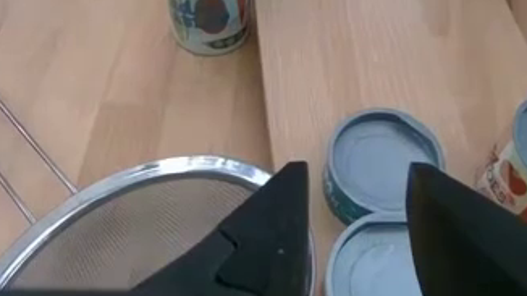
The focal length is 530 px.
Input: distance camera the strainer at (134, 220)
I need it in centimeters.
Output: approx. 31.3 cm
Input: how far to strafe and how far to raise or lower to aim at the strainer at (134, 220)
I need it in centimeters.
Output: 11.3 cm left; 11.7 cm down
